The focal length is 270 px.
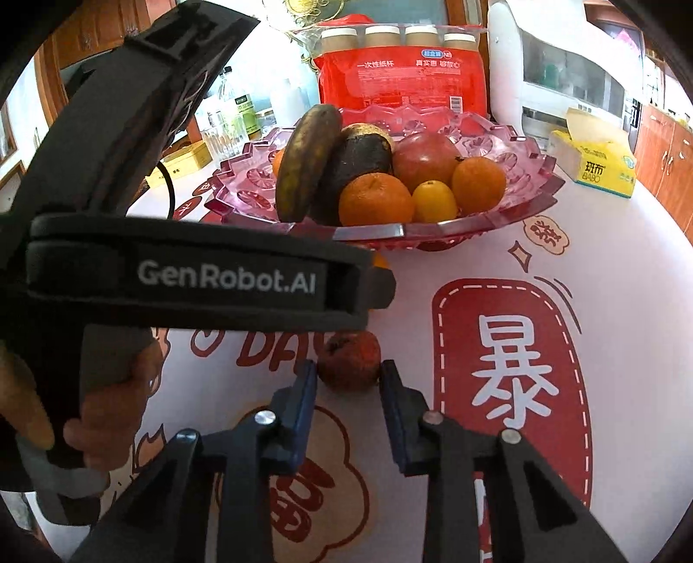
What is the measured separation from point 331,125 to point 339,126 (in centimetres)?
1.2

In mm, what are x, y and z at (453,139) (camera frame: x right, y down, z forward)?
(114, -172, 233)

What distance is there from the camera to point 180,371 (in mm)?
152

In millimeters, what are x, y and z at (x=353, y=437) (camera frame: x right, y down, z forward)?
(3, 67, 116)

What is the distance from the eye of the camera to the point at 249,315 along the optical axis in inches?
1.96

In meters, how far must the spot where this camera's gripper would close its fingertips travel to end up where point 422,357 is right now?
0.040

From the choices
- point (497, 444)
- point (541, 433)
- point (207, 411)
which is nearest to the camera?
point (497, 444)

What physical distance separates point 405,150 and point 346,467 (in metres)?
0.207

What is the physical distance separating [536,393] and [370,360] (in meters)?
0.094

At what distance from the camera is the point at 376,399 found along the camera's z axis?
4.96 inches

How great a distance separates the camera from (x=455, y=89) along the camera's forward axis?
0.297 metres

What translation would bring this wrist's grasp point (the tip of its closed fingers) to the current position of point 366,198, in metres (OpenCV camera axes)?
(0.009, -0.092, 0.009)

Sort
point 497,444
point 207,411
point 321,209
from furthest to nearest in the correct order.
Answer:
1. point 321,209
2. point 207,411
3. point 497,444

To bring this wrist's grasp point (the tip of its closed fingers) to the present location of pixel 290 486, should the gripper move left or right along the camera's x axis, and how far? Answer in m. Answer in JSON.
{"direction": "left", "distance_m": 0.029}

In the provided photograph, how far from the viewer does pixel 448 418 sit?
0.075 m

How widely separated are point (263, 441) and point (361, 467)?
0.059 meters

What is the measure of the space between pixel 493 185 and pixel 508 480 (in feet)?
0.516

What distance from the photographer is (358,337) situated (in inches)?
4.77

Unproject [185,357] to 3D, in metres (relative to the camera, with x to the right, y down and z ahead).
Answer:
(-0.115, 0.042, 0.159)

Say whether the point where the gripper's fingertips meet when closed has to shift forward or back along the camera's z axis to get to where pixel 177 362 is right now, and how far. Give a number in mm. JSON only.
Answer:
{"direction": "forward", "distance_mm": 28}

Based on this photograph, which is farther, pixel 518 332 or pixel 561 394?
pixel 518 332

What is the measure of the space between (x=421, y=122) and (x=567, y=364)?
0.282m

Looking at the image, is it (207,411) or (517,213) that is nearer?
(517,213)

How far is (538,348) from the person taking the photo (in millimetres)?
124

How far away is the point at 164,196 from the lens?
40.0 centimetres

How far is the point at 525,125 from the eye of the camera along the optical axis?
0.929 ft

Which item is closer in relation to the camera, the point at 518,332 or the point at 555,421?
the point at 555,421
